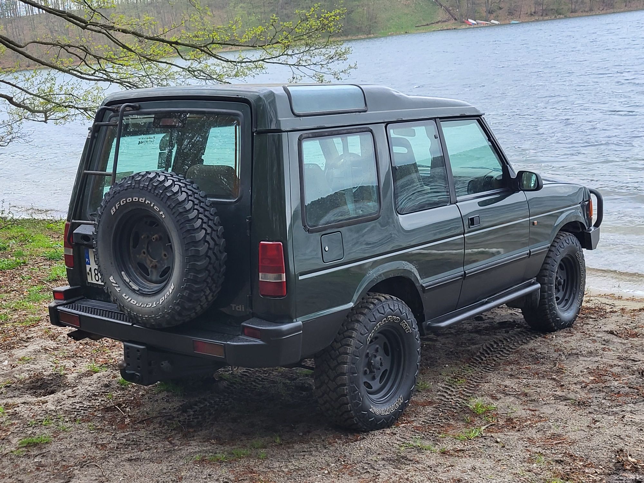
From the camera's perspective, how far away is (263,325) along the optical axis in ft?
10.9

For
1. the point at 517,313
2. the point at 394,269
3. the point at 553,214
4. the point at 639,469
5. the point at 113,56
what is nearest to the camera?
the point at 639,469

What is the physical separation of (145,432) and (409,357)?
5.37 ft

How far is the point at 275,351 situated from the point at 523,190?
2682 millimetres

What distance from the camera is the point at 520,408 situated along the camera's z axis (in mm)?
4133

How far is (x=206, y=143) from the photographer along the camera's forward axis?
3572 mm

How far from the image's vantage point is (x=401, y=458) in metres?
3.46

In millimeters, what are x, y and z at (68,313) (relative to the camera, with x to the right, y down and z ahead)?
(-1506, 425, 3922)

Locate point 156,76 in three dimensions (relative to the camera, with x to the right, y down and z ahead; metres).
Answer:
(-2.63, -2.62, 10.51)

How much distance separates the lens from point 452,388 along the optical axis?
4504 mm

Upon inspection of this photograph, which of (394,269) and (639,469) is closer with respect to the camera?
(639,469)

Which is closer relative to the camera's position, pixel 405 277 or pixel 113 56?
pixel 405 277

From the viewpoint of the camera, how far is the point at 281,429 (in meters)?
3.90

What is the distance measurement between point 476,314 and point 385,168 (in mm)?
1406

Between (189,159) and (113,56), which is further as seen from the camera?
(113,56)

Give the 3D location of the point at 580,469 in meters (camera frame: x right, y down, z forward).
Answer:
(1.28, 1.14, 3.29)

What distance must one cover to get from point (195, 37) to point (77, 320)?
24.7 ft

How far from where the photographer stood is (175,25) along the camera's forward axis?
10383mm

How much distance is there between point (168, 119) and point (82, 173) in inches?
28.1

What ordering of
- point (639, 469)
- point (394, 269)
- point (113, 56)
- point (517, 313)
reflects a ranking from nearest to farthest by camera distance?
point (639, 469) < point (394, 269) < point (517, 313) < point (113, 56)

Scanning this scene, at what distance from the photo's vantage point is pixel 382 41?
74.9m

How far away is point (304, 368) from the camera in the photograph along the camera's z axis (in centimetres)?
429

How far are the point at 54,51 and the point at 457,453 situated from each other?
9.80 meters
